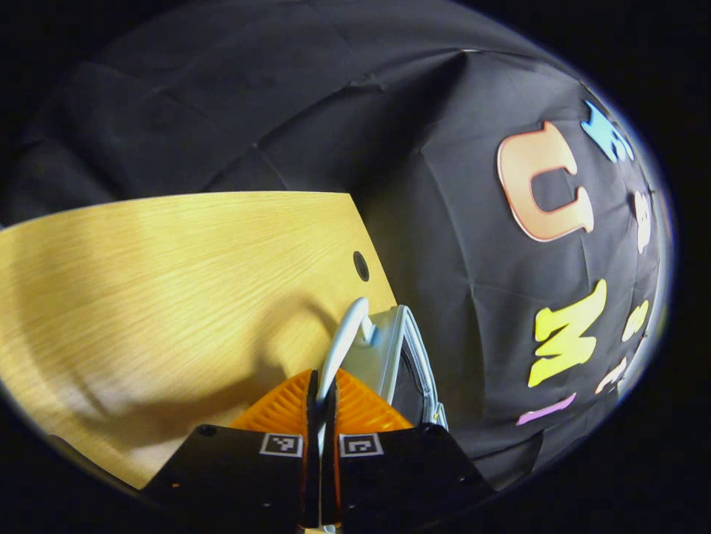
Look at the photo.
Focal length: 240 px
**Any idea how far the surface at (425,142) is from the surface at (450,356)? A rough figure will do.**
64 cm

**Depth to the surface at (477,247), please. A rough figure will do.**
52 cm

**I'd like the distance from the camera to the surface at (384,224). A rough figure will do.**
55 cm

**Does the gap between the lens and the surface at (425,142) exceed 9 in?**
yes

